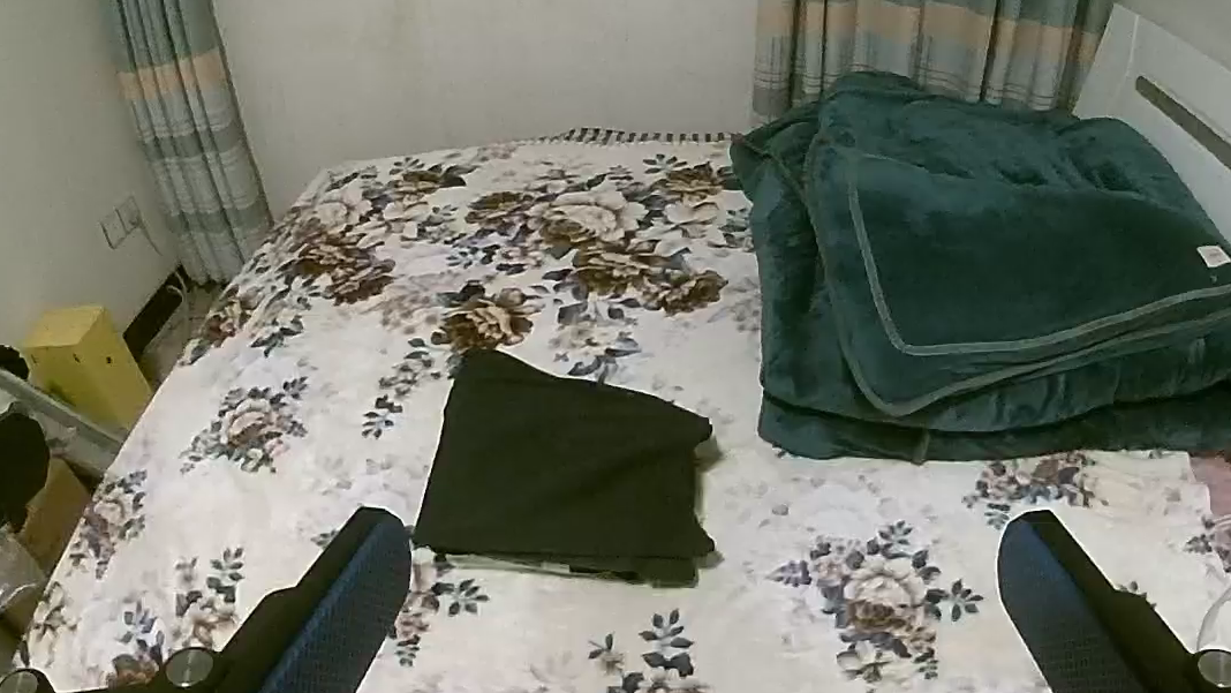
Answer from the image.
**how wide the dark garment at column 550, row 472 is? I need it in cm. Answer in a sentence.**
Width-wise, the dark garment at column 550, row 472 comes in at 29.7 cm.

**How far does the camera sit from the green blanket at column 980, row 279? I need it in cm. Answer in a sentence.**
Along the camera's viewing axis, the green blanket at column 980, row 279 is 80.4 cm out.

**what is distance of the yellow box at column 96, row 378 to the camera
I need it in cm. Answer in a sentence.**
The depth of the yellow box at column 96, row 378 is 128.3 cm.

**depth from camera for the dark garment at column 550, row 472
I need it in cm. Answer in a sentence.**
The dark garment at column 550, row 472 has a depth from the camera of 75.7 cm.

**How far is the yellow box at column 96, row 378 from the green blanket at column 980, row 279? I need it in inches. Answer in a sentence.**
The yellow box at column 96, row 378 and the green blanket at column 980, row 279 are 76.0 in apart.

